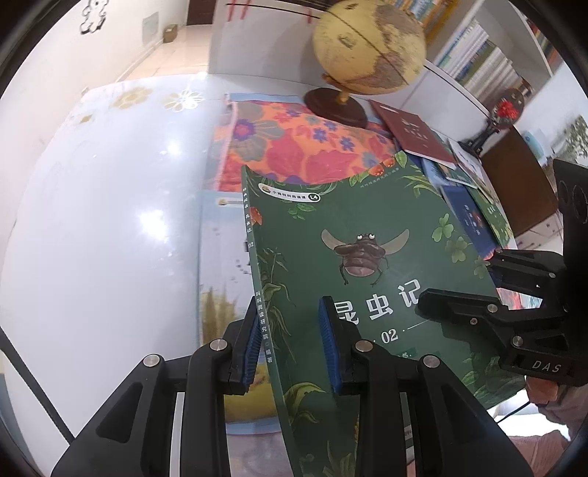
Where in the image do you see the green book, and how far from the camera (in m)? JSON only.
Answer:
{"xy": [360, 235], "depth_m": 0.167}

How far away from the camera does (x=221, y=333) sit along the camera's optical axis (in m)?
0.175

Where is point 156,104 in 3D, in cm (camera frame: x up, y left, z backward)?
(24.7, 23.6, -28.6)

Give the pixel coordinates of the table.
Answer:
[96,228]

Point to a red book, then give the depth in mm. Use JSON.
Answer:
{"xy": [415, 132], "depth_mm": 428}

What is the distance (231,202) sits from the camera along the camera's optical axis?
227 millimetres

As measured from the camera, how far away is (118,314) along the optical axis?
16.2 centimetres

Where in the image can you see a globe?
[368,55]

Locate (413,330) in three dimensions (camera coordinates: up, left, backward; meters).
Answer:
(-0.054, -0.078, -0.121)

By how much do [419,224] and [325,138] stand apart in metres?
0.226

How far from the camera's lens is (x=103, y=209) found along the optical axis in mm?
197

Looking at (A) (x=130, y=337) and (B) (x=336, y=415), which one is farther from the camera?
(A) (x=130, y=337)

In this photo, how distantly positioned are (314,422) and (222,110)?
0.400 metres

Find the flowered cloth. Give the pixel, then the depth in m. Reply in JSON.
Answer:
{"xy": [294, 150], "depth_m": 0.290}

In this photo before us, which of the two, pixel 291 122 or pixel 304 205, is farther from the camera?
pixel 291 122

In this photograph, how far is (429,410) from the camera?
0.045 metres

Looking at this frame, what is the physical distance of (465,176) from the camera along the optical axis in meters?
0.417

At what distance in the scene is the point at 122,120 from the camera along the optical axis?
255 mm

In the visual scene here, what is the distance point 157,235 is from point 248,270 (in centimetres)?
10.6

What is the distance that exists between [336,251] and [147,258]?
180 millimetres

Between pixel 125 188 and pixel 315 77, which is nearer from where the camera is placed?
pixel 125 188

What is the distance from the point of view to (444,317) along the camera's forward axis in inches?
4.30
